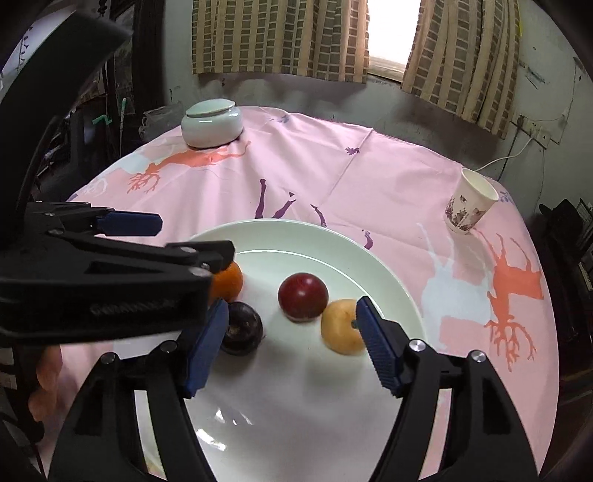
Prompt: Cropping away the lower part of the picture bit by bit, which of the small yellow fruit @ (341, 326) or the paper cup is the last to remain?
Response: the paper cup

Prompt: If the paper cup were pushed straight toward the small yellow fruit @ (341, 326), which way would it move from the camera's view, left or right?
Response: left

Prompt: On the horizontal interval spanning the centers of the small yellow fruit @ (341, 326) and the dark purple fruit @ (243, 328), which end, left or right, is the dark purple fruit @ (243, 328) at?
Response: left

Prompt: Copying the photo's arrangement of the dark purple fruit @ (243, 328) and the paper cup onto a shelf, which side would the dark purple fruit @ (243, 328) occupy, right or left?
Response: left

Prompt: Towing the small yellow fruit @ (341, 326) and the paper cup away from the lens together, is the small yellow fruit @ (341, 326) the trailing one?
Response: yes

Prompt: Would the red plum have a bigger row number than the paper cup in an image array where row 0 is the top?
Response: yes

